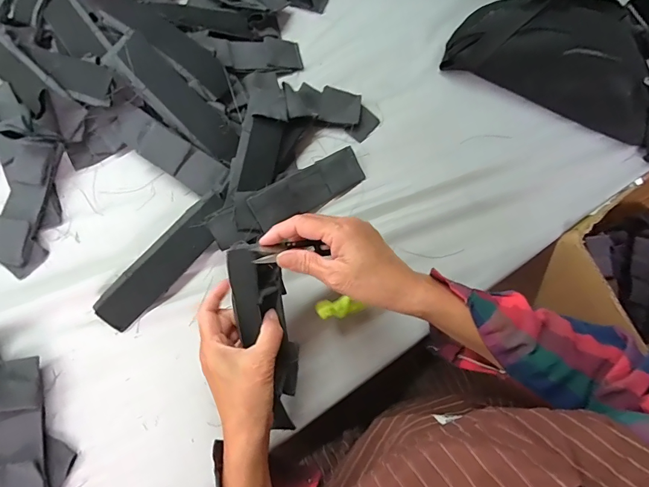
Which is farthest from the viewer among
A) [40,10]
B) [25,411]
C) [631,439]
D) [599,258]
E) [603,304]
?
[599,258]

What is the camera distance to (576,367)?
12.20 inches

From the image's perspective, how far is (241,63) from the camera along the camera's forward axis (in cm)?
51.3

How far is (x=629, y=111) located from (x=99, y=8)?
2.170ft

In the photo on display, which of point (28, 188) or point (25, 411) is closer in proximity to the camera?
point (25, 411)

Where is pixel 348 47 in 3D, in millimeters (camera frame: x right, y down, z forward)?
(33, -274, 545)

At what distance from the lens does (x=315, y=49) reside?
548 millimetres

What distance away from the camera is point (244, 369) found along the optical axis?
326mm

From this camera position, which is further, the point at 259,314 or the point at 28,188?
the point at 28,188

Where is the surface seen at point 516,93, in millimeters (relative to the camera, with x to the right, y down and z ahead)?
(256, -199, 519)

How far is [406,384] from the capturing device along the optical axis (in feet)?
1.674

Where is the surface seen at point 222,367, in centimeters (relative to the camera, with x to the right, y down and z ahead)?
(-8.6, 10.4, 32.7)

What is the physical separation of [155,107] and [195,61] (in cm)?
7.4

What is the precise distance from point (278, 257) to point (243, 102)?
252 millimetres

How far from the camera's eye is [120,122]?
481 millimetres

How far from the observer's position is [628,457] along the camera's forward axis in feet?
0.678

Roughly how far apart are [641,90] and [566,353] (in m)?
0.358

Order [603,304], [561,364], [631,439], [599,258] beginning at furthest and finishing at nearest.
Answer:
1. [599,258]
2. [603,304]
3. [561,364]
4. [631,439]

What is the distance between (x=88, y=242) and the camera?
18.49 inches

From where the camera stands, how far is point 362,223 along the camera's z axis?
13.58 inches

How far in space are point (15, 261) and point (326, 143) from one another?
1.288 feet

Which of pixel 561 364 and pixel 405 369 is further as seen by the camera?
pixel 405 369

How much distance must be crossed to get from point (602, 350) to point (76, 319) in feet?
1.719
